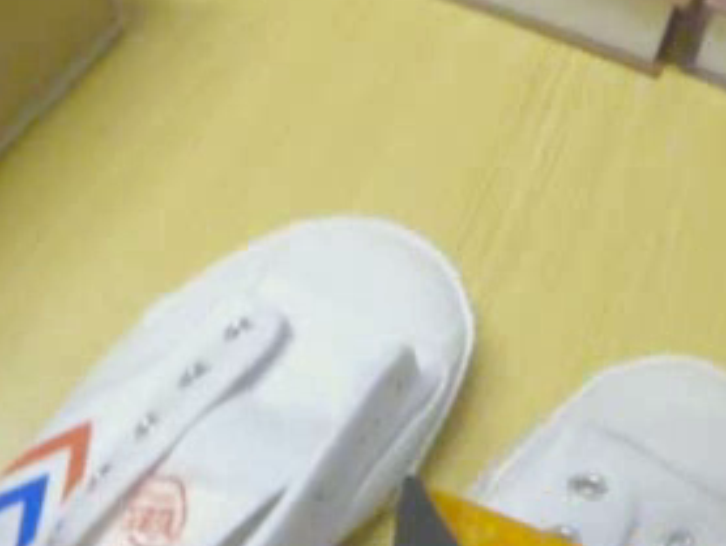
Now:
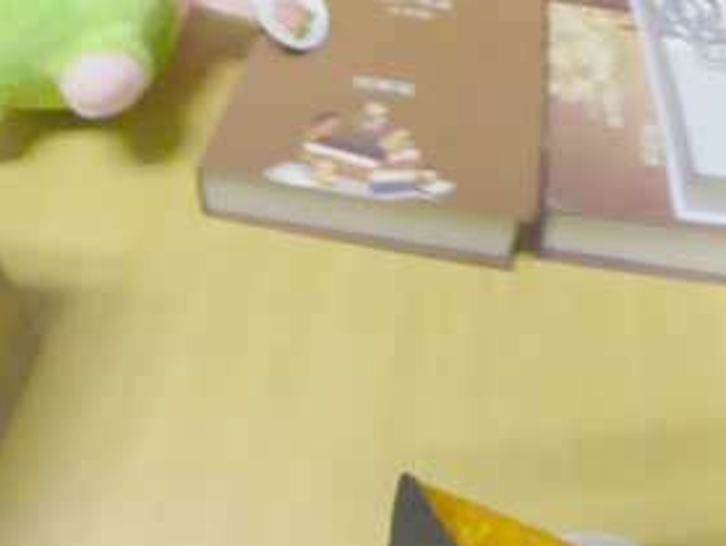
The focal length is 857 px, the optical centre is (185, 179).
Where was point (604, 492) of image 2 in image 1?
[720, 323]
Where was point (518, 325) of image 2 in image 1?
[650, 132]
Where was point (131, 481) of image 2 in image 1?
[156, 193]
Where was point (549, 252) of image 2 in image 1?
[702, 69]
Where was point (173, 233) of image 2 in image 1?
out of view
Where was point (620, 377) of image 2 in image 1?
out of view
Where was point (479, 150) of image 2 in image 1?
out of view
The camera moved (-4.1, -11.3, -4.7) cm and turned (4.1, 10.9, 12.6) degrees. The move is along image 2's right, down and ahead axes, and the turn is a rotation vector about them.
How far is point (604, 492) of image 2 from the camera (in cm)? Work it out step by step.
Same point in image 1: (720, 323)
Lens distortion: too large to triangulate
Depth ≈ 30.4 cm
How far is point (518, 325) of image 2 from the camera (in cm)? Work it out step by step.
Same point in image 1: (650, 132)
Lens distortion: too large to triangulate
Depth ≈ 37.1 cm
